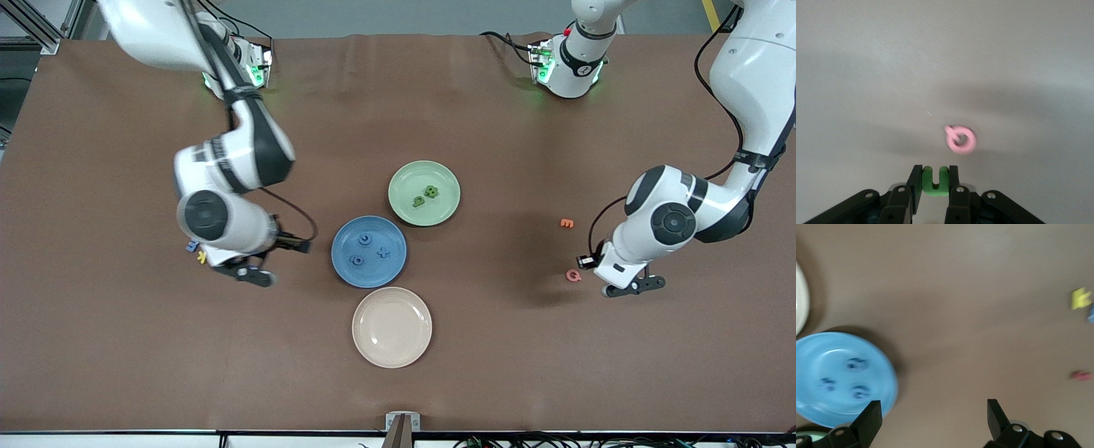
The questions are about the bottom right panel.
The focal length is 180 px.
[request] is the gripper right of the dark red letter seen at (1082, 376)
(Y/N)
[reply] N
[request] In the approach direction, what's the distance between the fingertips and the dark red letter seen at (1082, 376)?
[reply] Roughly 206 millimeters ahead of the tips.
